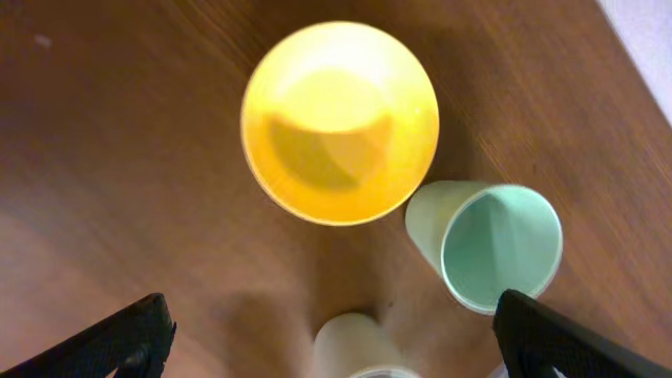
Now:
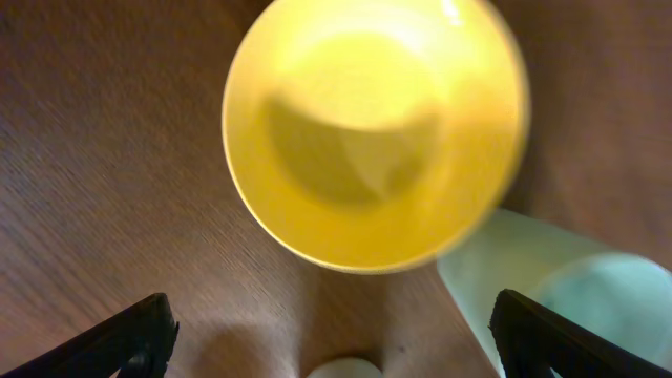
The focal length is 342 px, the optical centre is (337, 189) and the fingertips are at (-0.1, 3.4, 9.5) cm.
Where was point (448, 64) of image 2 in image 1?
[393, 82]
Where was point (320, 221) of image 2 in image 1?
[313, 200]
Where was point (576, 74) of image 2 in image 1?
[487, 78]
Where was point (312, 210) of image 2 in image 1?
[307, 194]
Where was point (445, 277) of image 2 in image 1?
[414, 237]
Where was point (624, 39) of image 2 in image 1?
[516, 51]
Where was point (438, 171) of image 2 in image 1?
[395, 157]
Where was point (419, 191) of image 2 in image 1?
[383, 172]
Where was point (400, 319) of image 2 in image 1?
[386, 278]
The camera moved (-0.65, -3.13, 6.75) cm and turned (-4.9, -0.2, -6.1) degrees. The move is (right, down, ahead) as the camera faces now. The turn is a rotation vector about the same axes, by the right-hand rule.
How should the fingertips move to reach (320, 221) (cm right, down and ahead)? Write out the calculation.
Match in image 1: (313, 200)
Lens distortion: small
Without the rotation = (313, 200) rotated by (4.9, 0.2, 6.1) degrees = (315, 168)
Parallax in y = 168 - 221 = -53 px
Pixels from centre = 168 - 189 = -21 px
Depth = (focal length × move down - pixels from centre × move ahead) / parallax = (342 × (-3.13) - (-21) × 6.75) / (-53) = (-1070.46 - (-141.75)) / (-53) = -928.71 / (-53) = 17.5 cm
Right of the camera = (x - centre x) × depth / focal length = (320 - 337) × 17.5 / 342 = -0.9 cm
Down from the camera = (y - centre y) × depth / focal length = (221 - 189) × 17.5 / 342 = 1.6 cm
From the fingertips = (right, down, depth) - fingertips = (-0.9, 1.6, 17.5) - (-0.1, 3.4, 9.5) = (-0.8, -1.8, 8.0) cm
Between the fingers? no
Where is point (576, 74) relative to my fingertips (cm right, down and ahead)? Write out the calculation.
Match in image 1: (487, 78)
Lens distortion: small
Without the rotation = (487, 78) rotated by (4.9, 0.2, 6.1) degrees = (506, 62)
Parallax in x = 506 - 576 = -70 px
Pixels from centre = 506 - 337 = 169 px
Depth = (focal length × move right - pixels from centre × move ahead) / parallax = (342 × (-0.65) - 169 × 6.75) / (-70) = (-222.3 - 1140.75) / (-70) = -1363.05 / (-70) = 19.5 cm
Right of the camera ≈ 13.9 cm
Down from the camera ≈ -6.7 cm
From the fingertips = (right, down, depth) - fingertips = (13.9, -6.7, 19.5) - (-0.1, 3.4, 9.5) = (14.0, -10.1, 10.0) cm
Between the fingers? no
